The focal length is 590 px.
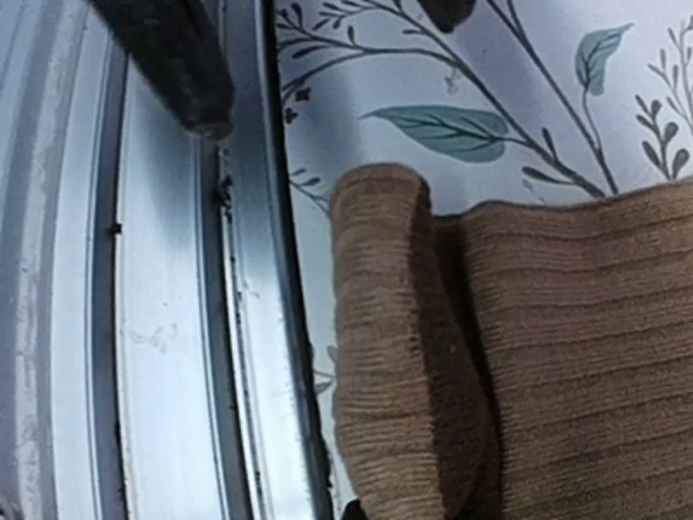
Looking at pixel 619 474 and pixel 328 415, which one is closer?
pixel 619 474

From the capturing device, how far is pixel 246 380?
0.119 m

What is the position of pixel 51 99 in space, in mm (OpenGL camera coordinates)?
(-88, 46, -156)

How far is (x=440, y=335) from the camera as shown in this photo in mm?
90

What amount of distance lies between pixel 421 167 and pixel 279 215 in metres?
0.034

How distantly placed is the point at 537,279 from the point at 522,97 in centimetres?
5.1

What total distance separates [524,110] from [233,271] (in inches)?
3.02

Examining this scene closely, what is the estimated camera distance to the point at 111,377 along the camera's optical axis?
12.4 cm

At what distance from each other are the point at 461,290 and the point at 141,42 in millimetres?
69

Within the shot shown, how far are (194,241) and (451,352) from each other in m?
0.068

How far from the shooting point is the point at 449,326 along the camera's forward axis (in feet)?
0.306

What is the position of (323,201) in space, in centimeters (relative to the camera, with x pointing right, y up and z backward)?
(-0.5, 1.3, -13.1)

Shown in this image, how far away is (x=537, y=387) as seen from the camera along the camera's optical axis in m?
0.098

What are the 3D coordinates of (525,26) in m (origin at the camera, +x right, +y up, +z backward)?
(0.046, 0.061, -0.141)

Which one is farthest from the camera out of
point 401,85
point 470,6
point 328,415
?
point 401,85

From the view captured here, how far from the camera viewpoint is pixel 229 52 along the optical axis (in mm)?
153

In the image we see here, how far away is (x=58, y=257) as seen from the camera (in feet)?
0.446

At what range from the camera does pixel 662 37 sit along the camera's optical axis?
13.4 cm

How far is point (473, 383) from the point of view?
9.4 centimetres

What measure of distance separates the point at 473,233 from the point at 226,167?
2.47 inches

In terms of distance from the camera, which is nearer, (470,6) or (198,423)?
(470,6)

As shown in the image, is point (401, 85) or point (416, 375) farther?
point (401, 85)

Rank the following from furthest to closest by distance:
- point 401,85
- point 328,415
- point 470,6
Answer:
point 401,85
point 328,415
point 470,6
